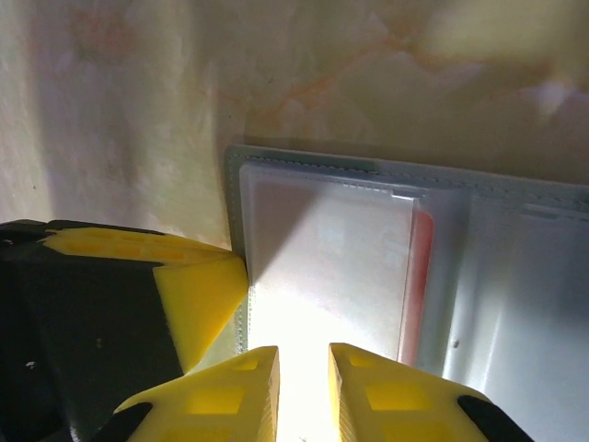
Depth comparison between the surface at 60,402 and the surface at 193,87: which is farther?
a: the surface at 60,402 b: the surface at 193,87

b

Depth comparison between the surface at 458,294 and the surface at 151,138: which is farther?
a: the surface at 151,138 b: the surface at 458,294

a

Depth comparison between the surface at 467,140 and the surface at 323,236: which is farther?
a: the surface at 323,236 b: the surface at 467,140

a

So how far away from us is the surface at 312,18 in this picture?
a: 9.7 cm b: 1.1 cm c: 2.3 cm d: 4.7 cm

a

